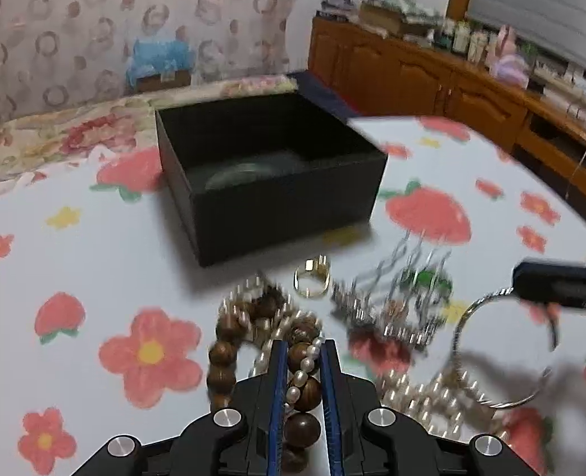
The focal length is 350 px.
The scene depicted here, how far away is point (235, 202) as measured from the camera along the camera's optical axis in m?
0.18

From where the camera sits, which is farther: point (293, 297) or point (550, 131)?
point (550, 131)

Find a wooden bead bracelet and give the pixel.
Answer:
(305,391)

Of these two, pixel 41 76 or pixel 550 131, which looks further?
pixel 41 76

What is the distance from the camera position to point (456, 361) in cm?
16.8

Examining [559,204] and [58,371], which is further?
[559,204]

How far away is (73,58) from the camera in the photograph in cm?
143.8

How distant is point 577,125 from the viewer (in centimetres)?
93.8

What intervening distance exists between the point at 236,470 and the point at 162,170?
255mm

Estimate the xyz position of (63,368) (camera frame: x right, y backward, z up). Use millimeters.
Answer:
(-122, -143, -66)

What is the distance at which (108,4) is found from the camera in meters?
1.35

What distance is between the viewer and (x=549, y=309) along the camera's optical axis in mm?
203

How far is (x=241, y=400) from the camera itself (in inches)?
3.44

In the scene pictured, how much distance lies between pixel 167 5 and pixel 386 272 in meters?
2.04

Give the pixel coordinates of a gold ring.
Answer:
[312,277]

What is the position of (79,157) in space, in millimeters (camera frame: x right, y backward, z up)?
(-590, -810, 233)

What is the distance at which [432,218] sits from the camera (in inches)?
10.47

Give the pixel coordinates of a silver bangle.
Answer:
[502, 349]

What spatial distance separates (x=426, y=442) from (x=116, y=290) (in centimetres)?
18.2

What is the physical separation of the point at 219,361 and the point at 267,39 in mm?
2191
